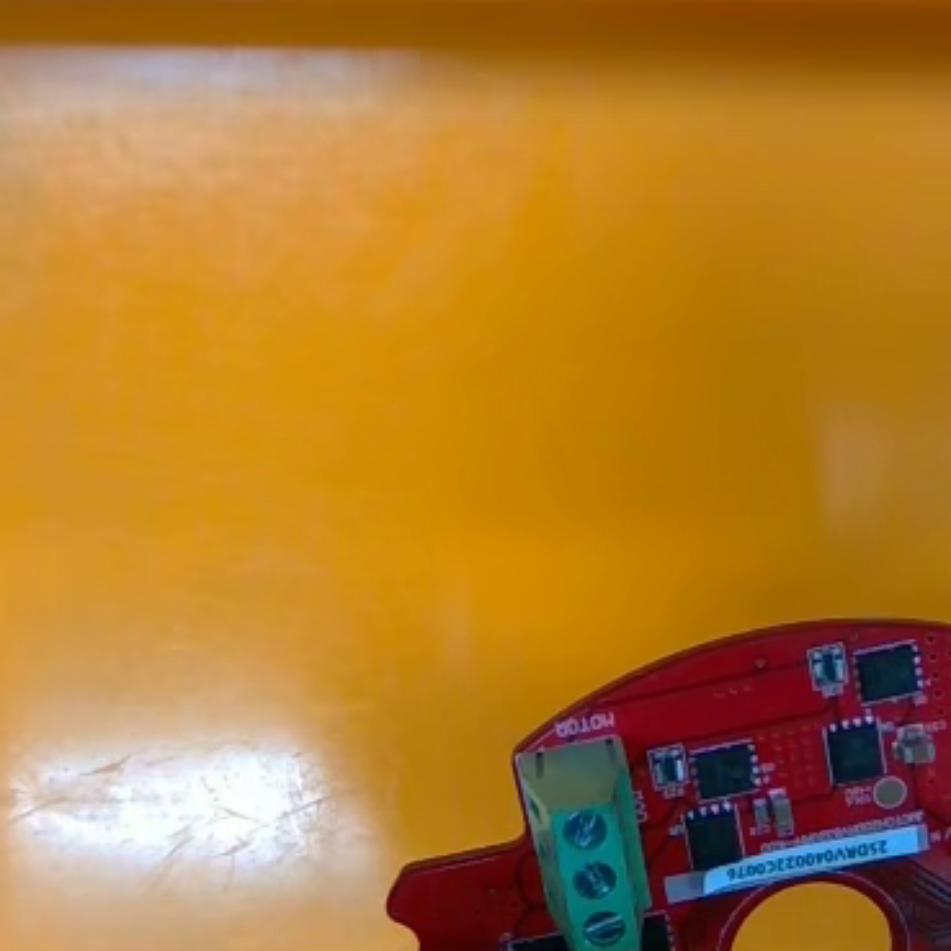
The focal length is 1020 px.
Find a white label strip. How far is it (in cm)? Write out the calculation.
Position in the image: (815, 856)
Opposite edges: (667, 886), (927, 835)
Size in the image = √((927 − 667)² + (886 − 835)²) = 265 px
Physical size ≈ 2.9 cm
Distance from the camera = focal length × physical size / size in the image = 1020 × 2.9 / 265 = 11.2 cm
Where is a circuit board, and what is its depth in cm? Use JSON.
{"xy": [890, 764], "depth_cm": 10.8}
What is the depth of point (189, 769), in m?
0.187
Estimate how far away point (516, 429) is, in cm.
16.2
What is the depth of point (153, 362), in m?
0.157
